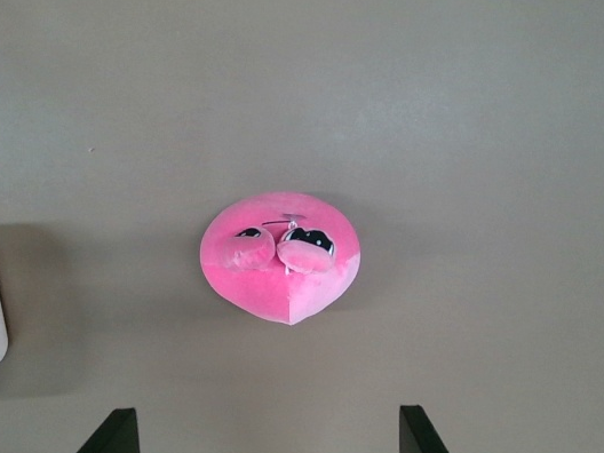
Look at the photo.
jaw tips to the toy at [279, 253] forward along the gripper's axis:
26.9 cm
